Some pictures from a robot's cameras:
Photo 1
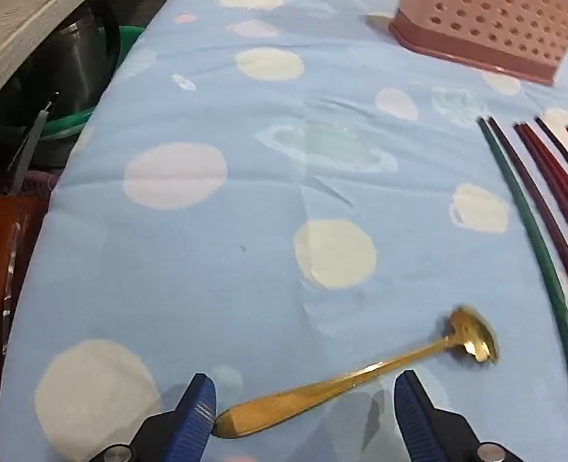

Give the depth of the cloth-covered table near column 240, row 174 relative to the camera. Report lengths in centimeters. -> about 17.8 centimetres
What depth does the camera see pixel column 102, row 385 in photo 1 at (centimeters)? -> about 11.5 centimetres
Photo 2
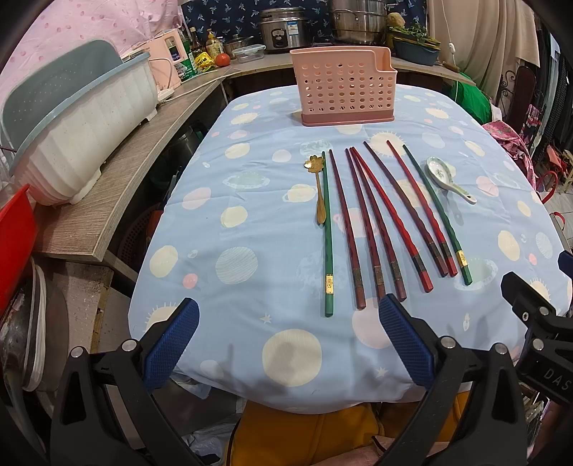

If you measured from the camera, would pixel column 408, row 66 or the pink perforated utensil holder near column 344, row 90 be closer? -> the pink perforated utensil holder near column 344, row 90
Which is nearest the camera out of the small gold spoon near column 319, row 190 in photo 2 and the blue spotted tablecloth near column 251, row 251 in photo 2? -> the blue spotted tablecloth
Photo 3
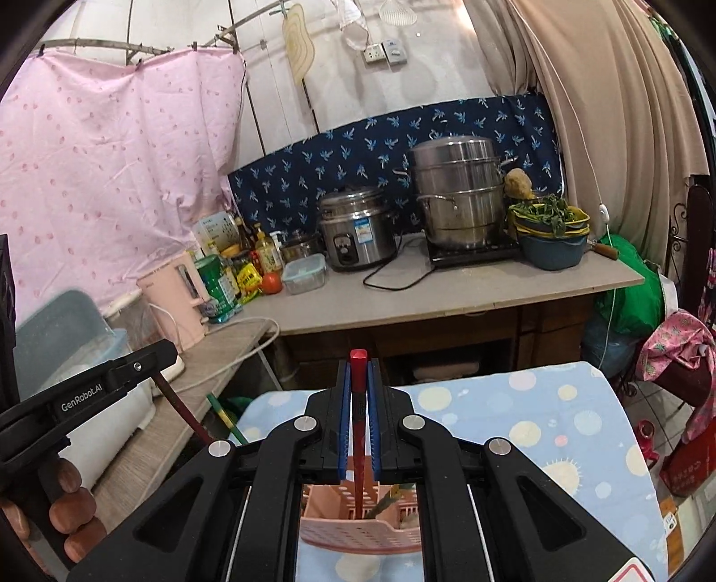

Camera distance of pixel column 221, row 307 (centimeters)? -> about 81.7 centimetres
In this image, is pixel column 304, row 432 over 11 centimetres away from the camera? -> no
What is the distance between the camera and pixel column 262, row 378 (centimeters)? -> about 76.5 centimetres
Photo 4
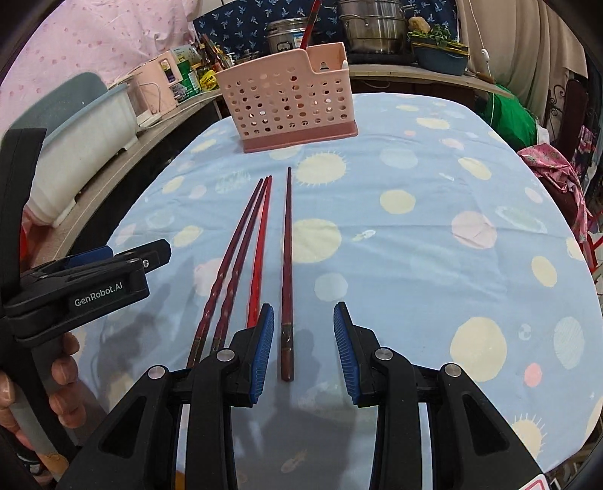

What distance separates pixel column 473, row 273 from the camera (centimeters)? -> about 14.7 centimetres
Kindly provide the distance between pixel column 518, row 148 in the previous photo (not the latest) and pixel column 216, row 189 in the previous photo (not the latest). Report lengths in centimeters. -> about 127.4 centimetres
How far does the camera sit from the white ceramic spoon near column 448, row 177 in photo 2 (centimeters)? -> about 24.9 centimetres
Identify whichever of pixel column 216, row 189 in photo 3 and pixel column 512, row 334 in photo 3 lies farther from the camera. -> pixel column 216, row 189 in photo 3
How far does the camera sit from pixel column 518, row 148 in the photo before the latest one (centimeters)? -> about 82.2 centimetres
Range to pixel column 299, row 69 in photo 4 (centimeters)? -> about 23.4 centimetres
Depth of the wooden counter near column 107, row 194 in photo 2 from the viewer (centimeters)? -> about 25.9 centimetres
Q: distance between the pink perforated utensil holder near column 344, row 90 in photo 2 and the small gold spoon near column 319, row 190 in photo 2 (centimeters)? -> about 20.4 centimetres
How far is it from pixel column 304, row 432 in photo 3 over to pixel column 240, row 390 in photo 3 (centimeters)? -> about 78.5 centimetres
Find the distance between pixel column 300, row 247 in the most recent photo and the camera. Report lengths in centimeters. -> about 20.0 centimetres
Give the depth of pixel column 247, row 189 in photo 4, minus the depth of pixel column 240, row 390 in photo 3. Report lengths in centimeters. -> -46.7 centimetres
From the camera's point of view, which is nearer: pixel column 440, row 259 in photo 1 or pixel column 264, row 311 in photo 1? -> pixel column 264, row 311 in photo 1
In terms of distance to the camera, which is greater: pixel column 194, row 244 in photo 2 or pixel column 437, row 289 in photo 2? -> pixel column 194, row 244 in photo 2
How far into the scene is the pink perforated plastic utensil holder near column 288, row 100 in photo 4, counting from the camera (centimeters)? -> about 27.3 centimetres
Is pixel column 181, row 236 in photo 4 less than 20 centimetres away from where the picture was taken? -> no
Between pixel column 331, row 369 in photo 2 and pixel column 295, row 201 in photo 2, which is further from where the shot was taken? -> pixel column 295, row 201 in photo 2
